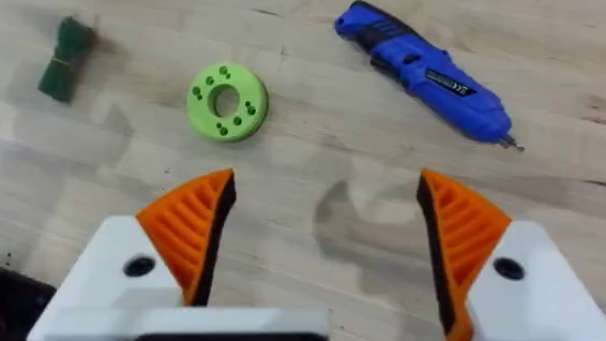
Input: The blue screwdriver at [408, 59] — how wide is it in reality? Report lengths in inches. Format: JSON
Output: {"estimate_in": 2.0}
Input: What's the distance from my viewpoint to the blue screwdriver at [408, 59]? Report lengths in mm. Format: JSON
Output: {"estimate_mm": 381}
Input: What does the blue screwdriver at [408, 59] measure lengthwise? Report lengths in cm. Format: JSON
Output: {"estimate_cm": 19.7}
